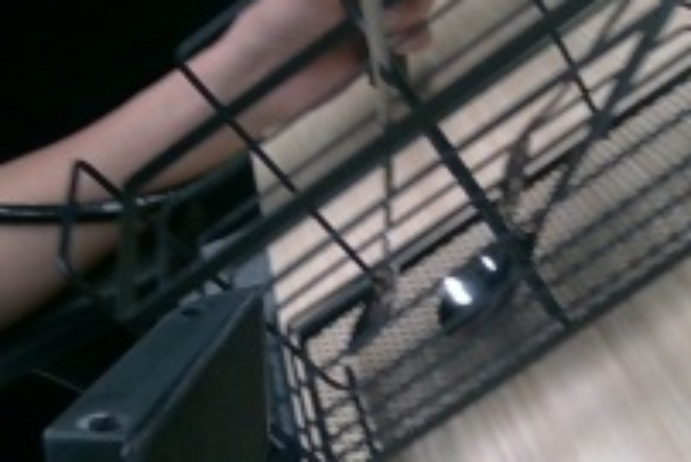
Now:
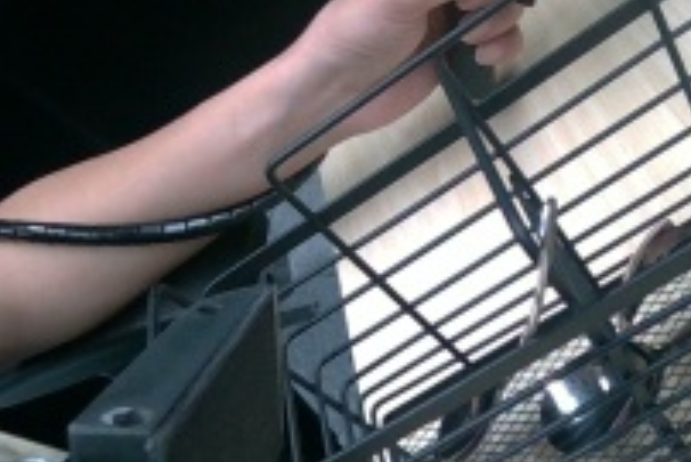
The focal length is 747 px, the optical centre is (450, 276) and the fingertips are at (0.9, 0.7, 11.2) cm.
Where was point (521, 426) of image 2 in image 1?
[421, 326]
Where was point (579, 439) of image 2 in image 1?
[472, 326]
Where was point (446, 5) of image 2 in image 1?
out of view
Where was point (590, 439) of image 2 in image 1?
[480, 323]
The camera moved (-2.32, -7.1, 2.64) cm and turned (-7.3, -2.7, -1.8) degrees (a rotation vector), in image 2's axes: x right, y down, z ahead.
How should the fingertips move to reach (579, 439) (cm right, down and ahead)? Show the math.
Match in image 1: (472, 326)
Lens distortion: small
With the camera's turn undone = (472, 326) rotated by (7.3, 2.7, 1.8) degrees = (507, 232)
Shift in y = 232 − 439 = -207 px
Pixels from centre = 232 − 276 = -44 px
Depth = (focal length × move down − pixels from centre × move ahead) ÷ shift = (747 × (-7.1) − (-44) × 2.64) ÷ (-207) = (-5303.7 − (-116.16)) ÷ (-207) = -5187.54 ÷ (-207) = 25.1 cm
Right of the camera = (x − centre x) × depth ÷ focal length = (579 − 450) × 25.1 ÷ 747 = 4.3 cm
Down from the camera = (y − centre y) × depth ÷ focal length = (439 − 276) × 25.1 ÷ 747 = 5.5 cm
From the fingertips = (right, down, depth) − fingertips = (4.3, 5.5, 25.1) − (0.9, 0.7, 11.2) = (3.4, 4.8, 13.9) cm
Is that point where the fingertips would close? no
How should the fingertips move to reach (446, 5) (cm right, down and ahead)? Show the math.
Match in image 1: out of view, so can't triangulate
Estimated depth ≈ 34.2 cm
Right of the camera = (x − centre x) × depth ÷ focal length = (446 − 450) × 34.2 ÷ 747 = -0.2 cm
Down from the camera = (y − centre y) × depth ÷ focal length = (5 − 276) × 34.2 ÷ 747 = -12.4 cm
From the fingertips = (right, down, depth) − fingertips = (-0.2, -12.4, 34.2) − (0.9, 0.7, 11.2) = (-1.1, -13.1, 23.0) cm
Is that point where the fingertips would close? no
